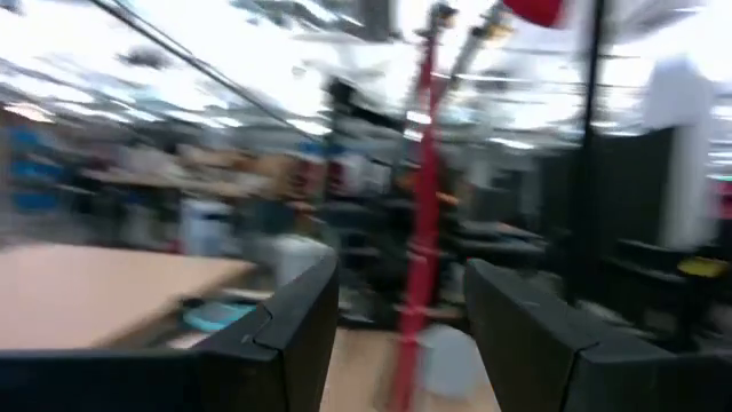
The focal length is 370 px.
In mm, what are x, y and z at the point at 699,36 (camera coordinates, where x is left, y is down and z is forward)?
(-2562, -1346, 2846)

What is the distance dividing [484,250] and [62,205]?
4.523 m

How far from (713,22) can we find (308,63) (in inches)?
136.72

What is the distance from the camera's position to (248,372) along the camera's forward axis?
1.74 inches

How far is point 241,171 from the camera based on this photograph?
3.148 m

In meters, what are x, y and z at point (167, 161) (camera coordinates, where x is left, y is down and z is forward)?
(1.627, -0.386, 2.973)

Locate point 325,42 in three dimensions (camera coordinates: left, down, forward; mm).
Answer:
(464, -1773, 3923)

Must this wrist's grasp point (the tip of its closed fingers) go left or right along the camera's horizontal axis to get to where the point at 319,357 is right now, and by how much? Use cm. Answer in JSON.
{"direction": "left", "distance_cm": 2.1}

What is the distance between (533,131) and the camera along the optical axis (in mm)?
3774

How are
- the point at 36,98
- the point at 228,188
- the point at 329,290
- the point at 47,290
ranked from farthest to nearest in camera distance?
the point at 36,98 > the point at 228,188 > the point at 47,290 > the point at 329,290

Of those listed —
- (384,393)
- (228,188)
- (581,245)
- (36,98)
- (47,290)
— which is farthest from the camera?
(36,98)

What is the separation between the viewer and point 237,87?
13.043 feet

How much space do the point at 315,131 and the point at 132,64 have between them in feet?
6.653

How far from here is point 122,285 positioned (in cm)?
89.2

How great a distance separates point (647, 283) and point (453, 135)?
3126 mm

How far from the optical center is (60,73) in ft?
12.478

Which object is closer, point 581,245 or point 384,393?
point 384,393

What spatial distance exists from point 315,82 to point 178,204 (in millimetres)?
1859

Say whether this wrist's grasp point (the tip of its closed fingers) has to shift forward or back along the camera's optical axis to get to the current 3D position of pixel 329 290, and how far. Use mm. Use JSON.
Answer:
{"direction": "back", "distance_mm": 23}

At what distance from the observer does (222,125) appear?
4.042 meters

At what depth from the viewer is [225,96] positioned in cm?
397.9

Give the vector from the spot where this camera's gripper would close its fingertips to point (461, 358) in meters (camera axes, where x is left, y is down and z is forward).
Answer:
(-0.120, 0.191, 0.411)

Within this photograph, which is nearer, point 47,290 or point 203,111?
point 47,290

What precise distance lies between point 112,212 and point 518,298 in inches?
135.34

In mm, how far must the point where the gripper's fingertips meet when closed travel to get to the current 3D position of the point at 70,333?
739

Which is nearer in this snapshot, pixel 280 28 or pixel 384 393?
pixel 384 393

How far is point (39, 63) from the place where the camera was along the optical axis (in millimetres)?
3772
